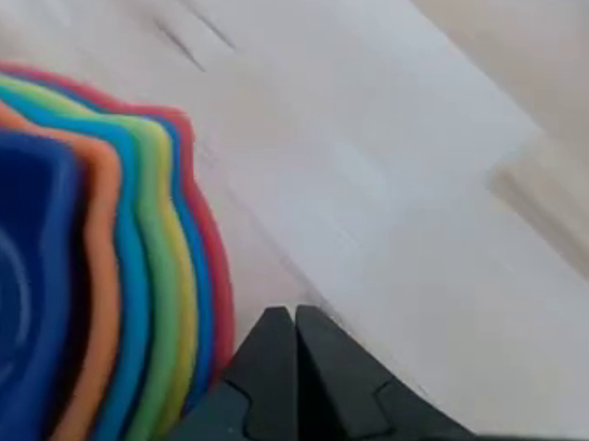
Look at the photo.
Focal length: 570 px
**Let me know whether the spot at column 463, row 368 is farther from the camera than 7 centimetres.
(a) No (b) Yes**
b

**am i right that the spot at column 398, row 424 is further from camera than the spot at column 512, row 173
(a) No (b) Yes**
a

**Distance of the spot at column 463, row 368 relative to the spot at column 466, row 359?**
0.2 centimetres

**State how much farther from the camera the spot at column 410, row 74 is than the spot at column 152, row 431.
(a) 6.2 centimetres (b) 4.0 centimetres (c) 9.7 centimetres (d) 2.6 centimetres**
a

